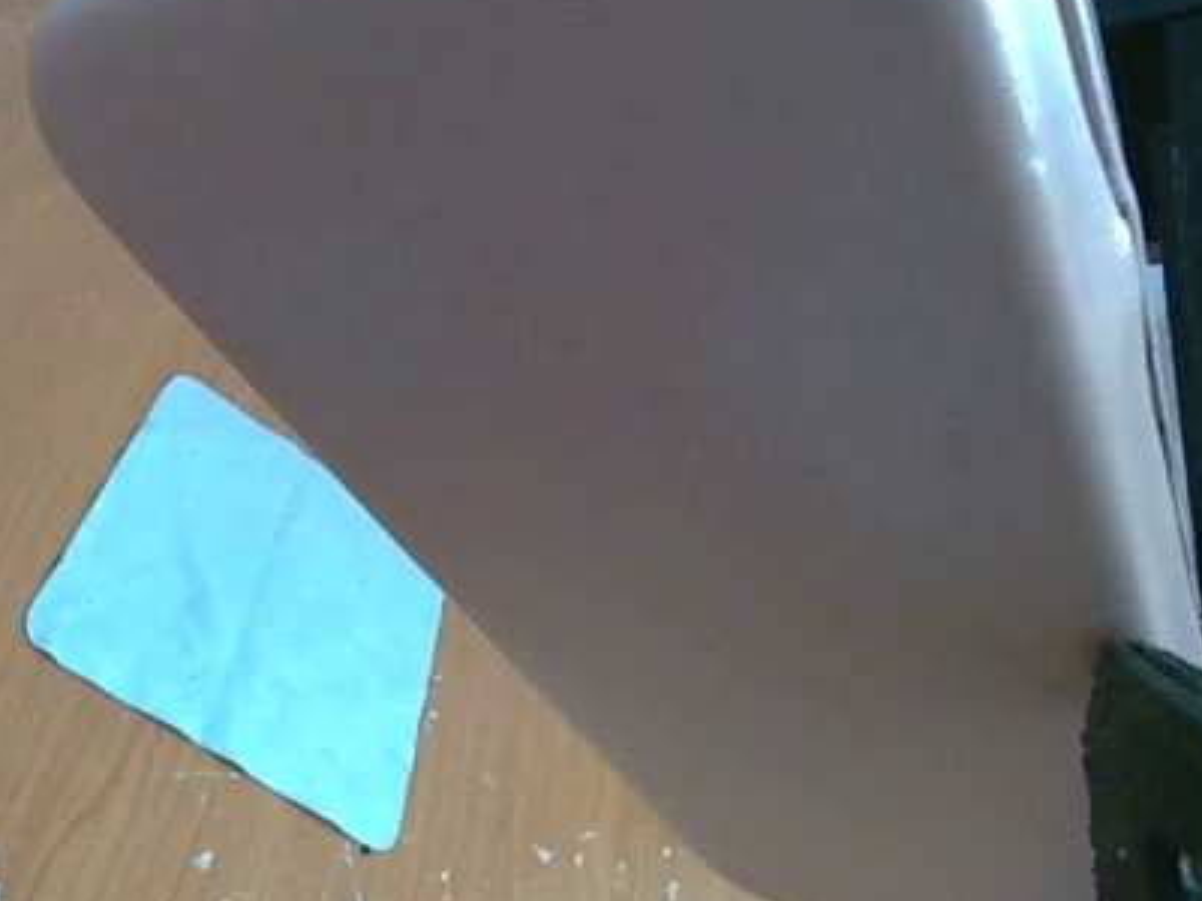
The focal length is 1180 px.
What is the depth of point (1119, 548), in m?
0.086
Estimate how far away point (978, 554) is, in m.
0.088
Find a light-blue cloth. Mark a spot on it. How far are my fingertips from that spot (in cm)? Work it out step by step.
Where the fingertips would meet: at (520, 725), depth ≈ 9.5 cm
Light-blue cloth: at (223, 593), depth ≈ 38.9 cm
Ahead = object depth - fingertip depth = 38.9 - 9.5 = 29.4 cm
Right of the fingertips ≈ -9.4 cm
Down from the fingertips ≈ 6.4 cm
Straight-line distance = √(ahead² + right² + down²) = √(29.4² + (-9.4)² + 6.4²) = 31.5 cm
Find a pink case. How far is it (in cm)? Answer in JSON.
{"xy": [596, 88], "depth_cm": 6.7}
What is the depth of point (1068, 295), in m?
0.072
